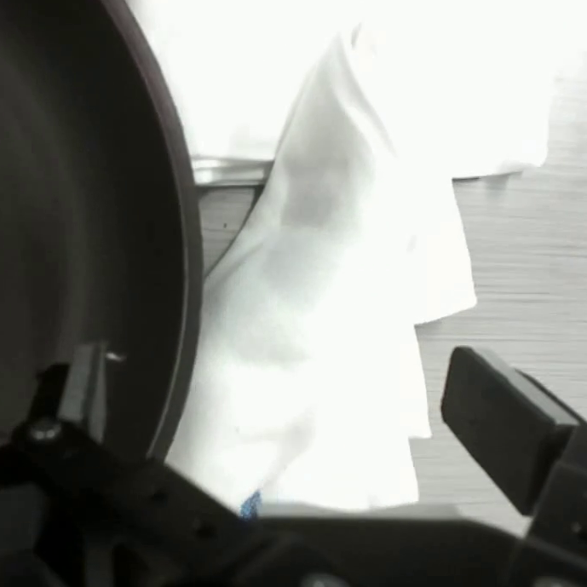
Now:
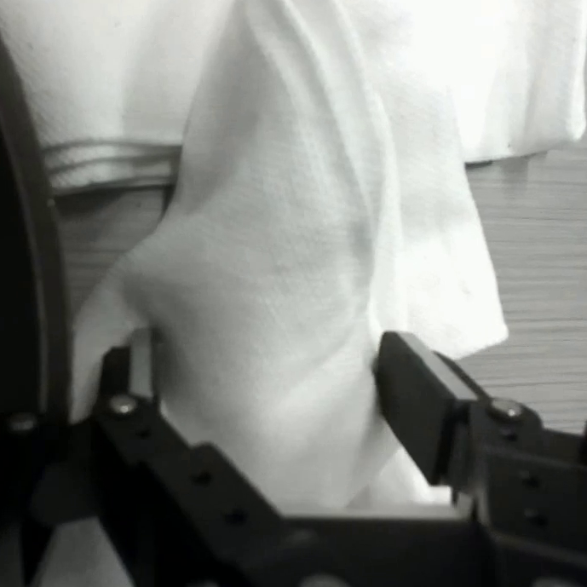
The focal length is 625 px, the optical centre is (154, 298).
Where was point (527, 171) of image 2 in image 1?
[507, 182]
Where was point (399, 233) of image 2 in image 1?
[404, 224]
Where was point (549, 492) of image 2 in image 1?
on the gripper
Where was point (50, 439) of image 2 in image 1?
on the gripper
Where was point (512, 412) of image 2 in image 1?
on the gripper
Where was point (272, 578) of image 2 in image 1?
on the gripper
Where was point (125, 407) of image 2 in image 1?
on the gripper
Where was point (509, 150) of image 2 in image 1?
[492, 166]
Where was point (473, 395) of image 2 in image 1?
on the gripper
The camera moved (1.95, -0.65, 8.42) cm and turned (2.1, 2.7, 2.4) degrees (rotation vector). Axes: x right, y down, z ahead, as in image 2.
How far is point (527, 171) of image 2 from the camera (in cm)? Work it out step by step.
Match in image 1: (507, 182)
Lens distortion: small
Corrected for the turn = (507, 182) rotated by (-2.1, -2.7, -2.4) degrees = (463, 195)
Parallax in x = 463 − 527 = -64 px
Pixels from centre = 463 − 154 = 309 px
Depth = (focal length × move right − pixels from centre × move ahead) ÷ parallax = (625 × 1.95 − 309 × 8.42) ÷ (-64) = (1218.75 − 2601.78) ÷ (-64) = -1383.03 ÷ (-64) = 21.6 cm
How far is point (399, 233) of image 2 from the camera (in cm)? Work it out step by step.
Match in image 1: (404, 224)
Lens distortion: small
Corrected for the turn = (404, 224) rotated by (-2.1, -2.7, -2.4) degrees = (367, 239)
Parallax in x = 367 − 399 = -32 px
Pixels from centre = 367 − 154 = 213 px
Depth = (focal length × move right − pixels from centre × move ahead) ÷ parallax = (625 × 1.95 − 213 × 8.42) ÷ (-32) = (1218.75 − 1793.46) ÷ (-32) = -574.71 ÷ (-32) = 18.0 cm
